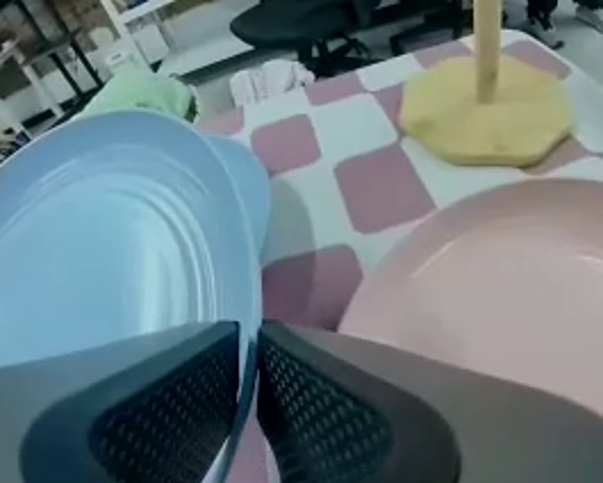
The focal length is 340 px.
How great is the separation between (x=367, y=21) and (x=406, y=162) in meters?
1.01

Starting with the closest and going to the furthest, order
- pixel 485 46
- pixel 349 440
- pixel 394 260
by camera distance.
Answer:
pixel 349 440
pixel 394 260
pixel 485 46

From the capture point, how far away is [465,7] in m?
1.31

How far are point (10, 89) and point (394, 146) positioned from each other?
340.0cm

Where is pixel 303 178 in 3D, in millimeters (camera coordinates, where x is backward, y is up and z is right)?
(-298, 54, 3)

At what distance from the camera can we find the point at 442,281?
0.679ft

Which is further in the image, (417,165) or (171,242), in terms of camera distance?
(417,165)

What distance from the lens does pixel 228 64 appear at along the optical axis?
189.3 cm

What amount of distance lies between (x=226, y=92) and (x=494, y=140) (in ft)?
5.71

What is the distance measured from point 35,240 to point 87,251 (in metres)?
0.04

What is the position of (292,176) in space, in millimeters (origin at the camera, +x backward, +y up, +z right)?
(-303, 57, -8)

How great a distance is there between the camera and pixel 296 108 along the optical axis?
0.36 m

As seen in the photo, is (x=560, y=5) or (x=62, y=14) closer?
(x=560, y=5)

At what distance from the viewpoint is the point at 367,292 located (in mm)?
191

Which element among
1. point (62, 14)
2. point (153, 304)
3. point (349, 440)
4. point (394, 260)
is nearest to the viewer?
point (349, 440)

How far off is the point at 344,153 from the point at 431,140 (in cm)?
7.6

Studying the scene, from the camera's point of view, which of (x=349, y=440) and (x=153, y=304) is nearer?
(x=349, y=440)

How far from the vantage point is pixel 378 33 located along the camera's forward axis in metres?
1.65

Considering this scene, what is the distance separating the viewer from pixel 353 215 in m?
0.26

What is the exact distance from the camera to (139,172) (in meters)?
0.16

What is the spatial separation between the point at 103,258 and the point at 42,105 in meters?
3.27

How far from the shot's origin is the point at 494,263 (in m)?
0.20

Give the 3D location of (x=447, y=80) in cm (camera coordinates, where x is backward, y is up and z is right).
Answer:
(-30.3, 15.0, 14.8)
